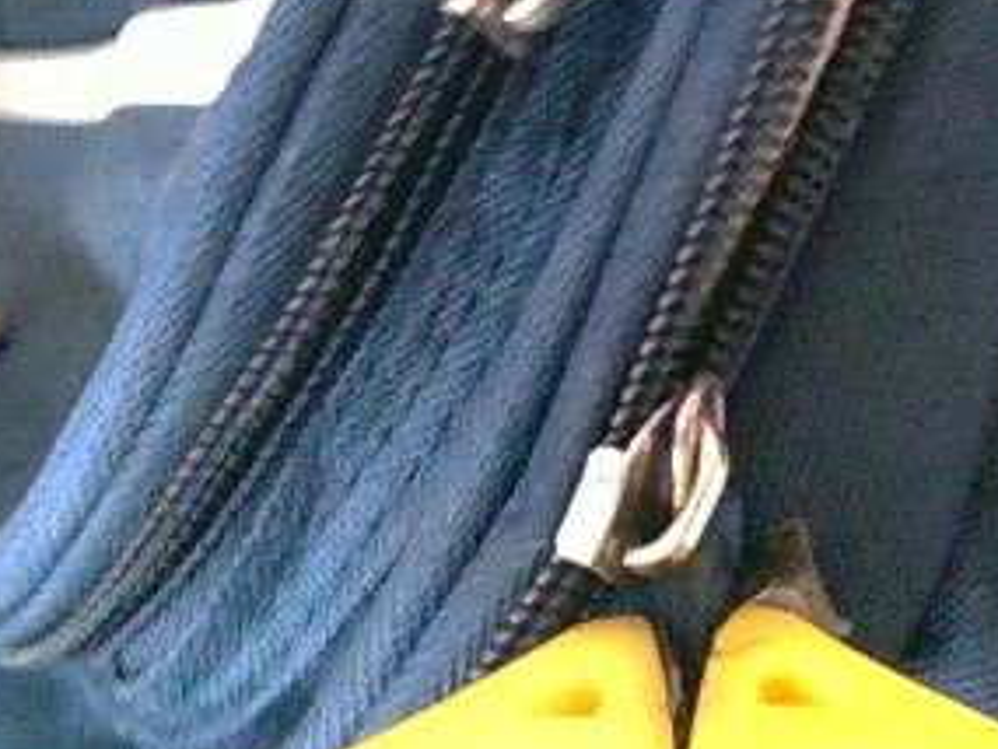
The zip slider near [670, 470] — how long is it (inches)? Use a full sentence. At full length, the zip slider near [670, 470] measures close to 0.6 in.
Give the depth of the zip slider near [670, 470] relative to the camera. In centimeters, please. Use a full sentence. In this image, the depth of the zip slider near [670, 470] is roughly 9.2 cm.
